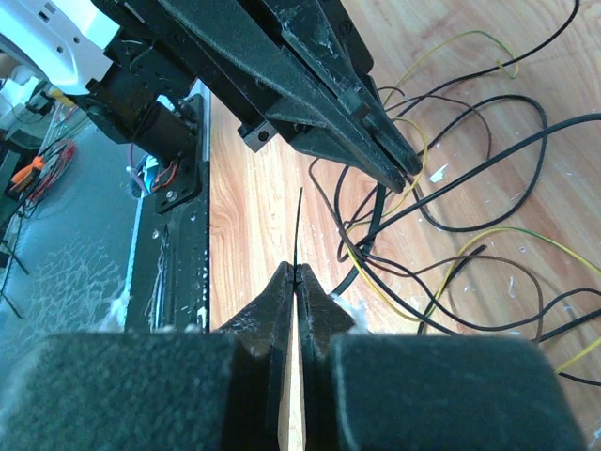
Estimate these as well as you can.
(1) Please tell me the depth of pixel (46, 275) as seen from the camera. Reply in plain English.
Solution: The distance from the camera to pixel (46, 275) is 0.562 m.
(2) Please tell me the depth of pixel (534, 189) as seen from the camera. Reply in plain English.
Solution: The distance from the camera to pixel (534, 189) is 0.232 m.
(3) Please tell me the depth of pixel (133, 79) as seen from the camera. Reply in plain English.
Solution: The distance from the camera to pixel (133, 79) is 0.397 m.
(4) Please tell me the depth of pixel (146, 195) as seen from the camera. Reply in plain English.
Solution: The distance from the camera to pixel (146, 195) is 0.501 m.
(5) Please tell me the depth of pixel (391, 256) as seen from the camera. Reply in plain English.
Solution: The distance from the camera to pixel (391, 256) is 0.265 m.
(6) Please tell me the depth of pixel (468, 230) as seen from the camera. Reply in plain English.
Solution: The distance from the camera to pixel (468, 230) is 0.243 m.
